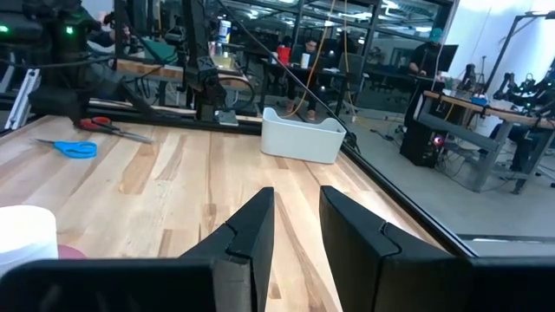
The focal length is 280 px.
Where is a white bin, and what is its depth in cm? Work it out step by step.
Location: (297, 139)
Opposite edges: (262, 130), (342, 143)
Apparent size = sqrt((342 - 262)**2 + (143 - 130)**2) = 81 px
True size ~ 18.3 cm
Distance from the camera = focal length * true size / apparent size = 280 * 18.3 / 81 = 63.3 cm
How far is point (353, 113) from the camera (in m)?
4.770
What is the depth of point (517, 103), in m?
2.902
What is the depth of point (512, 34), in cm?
354.5
